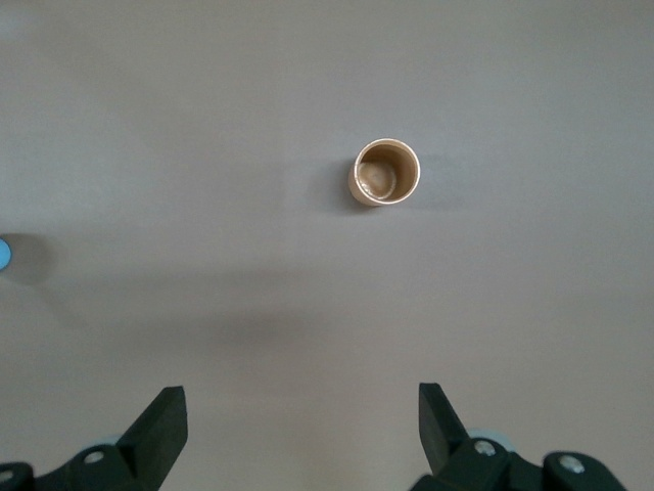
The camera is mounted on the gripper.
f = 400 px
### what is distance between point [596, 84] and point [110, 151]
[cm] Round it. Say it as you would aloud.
seventy-four centimetres

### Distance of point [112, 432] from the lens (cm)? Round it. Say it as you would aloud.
sixty-five centimetres

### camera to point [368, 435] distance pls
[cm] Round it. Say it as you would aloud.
sixty-five centimetres

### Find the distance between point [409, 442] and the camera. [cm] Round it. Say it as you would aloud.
sixty-five centimetres

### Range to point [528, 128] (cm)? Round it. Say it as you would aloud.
sixty centimetres

